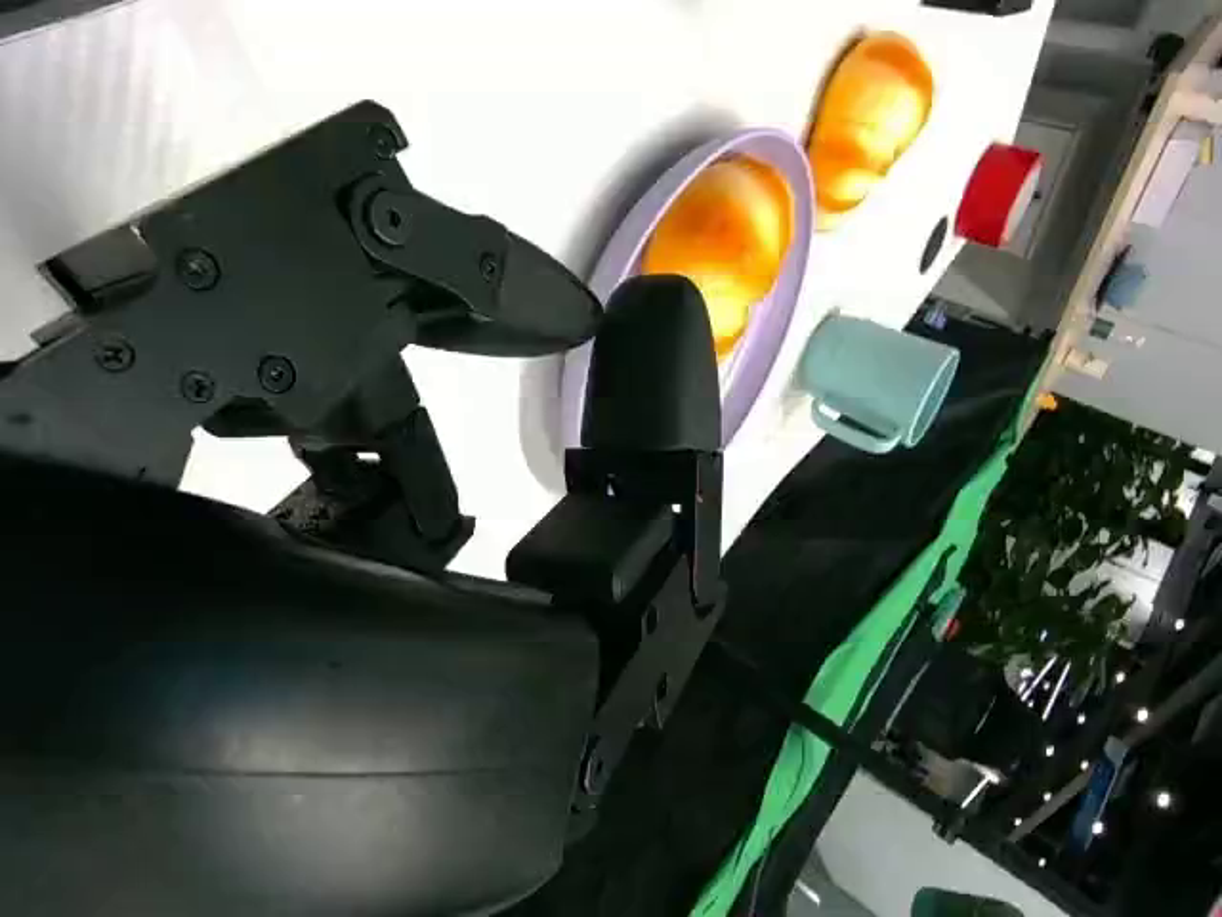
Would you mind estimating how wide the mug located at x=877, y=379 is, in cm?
11.2 cm
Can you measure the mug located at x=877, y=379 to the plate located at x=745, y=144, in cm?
26.2 cm
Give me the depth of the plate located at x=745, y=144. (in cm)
31.7 cm
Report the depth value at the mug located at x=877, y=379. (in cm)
53.1 cm
